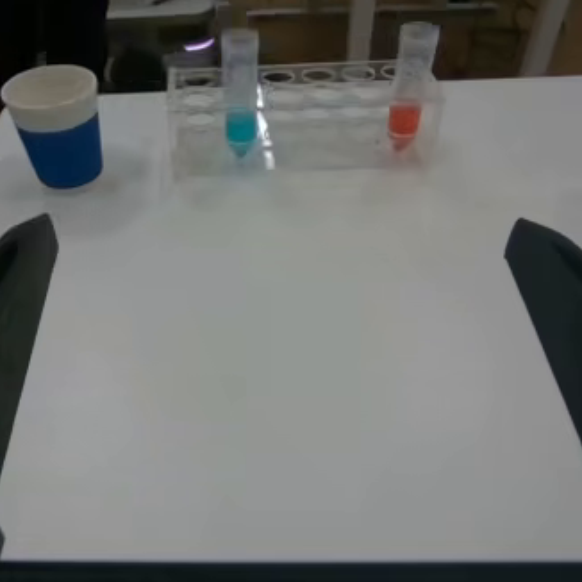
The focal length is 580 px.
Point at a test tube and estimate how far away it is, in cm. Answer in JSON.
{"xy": [418, 38], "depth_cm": 45.4}
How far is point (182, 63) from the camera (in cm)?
208.4
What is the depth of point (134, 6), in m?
2.020
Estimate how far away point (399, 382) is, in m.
0.364
